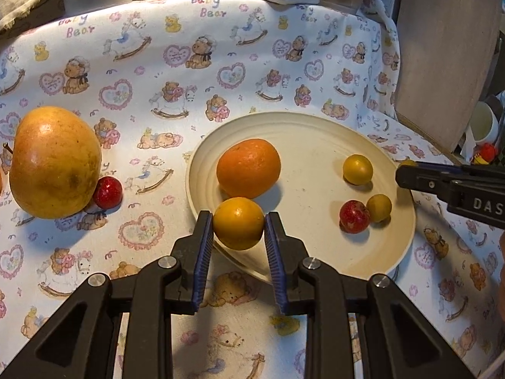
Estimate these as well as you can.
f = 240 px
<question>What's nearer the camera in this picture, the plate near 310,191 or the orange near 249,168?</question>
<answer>The orange.</answer>
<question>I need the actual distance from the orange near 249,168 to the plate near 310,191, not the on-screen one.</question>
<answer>71 millimeters.</answer>
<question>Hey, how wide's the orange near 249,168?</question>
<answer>49 millimeters.</answer>
